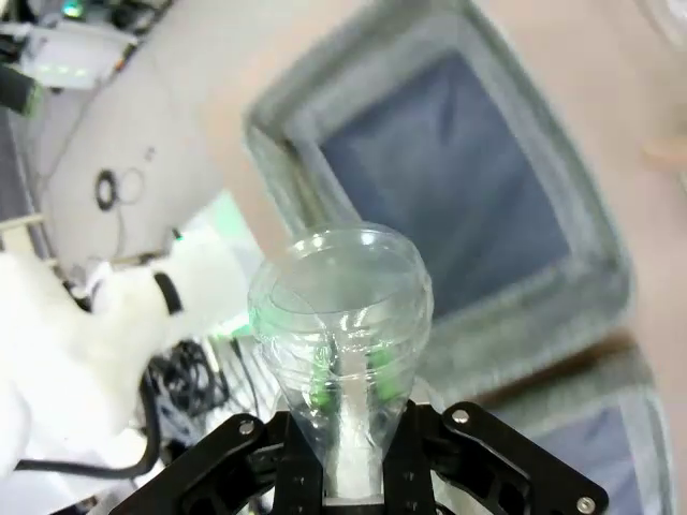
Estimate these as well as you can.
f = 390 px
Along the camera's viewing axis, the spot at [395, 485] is 7.7cm out.
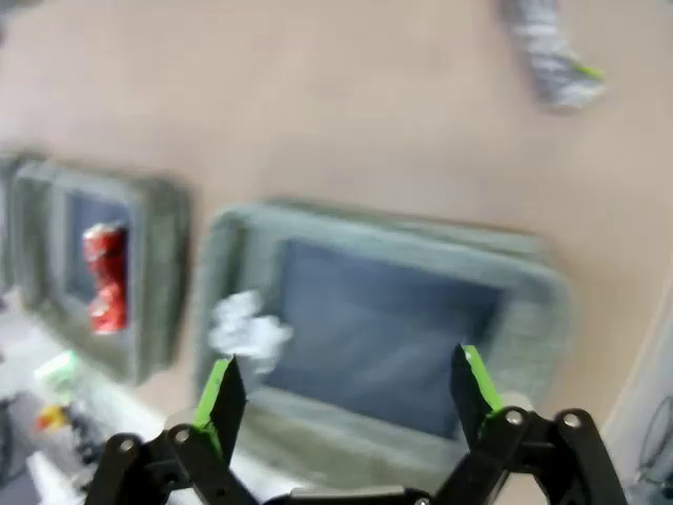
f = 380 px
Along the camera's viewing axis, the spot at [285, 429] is 35.8cm out.
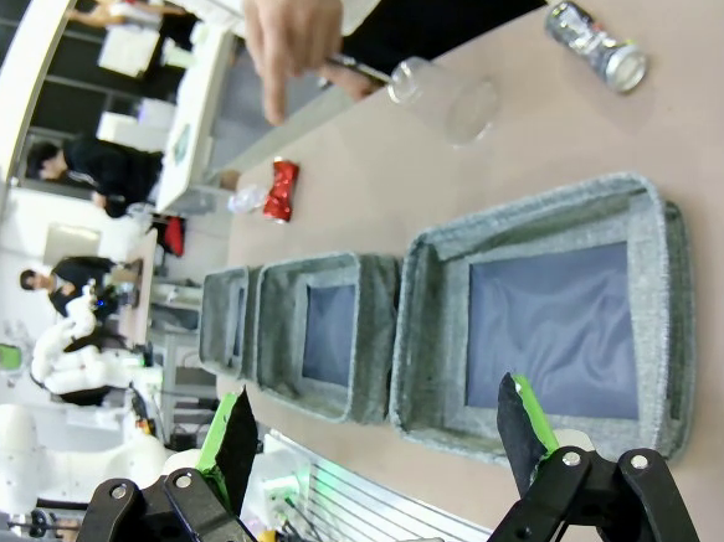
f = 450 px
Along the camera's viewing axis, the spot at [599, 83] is 39.3cm out.
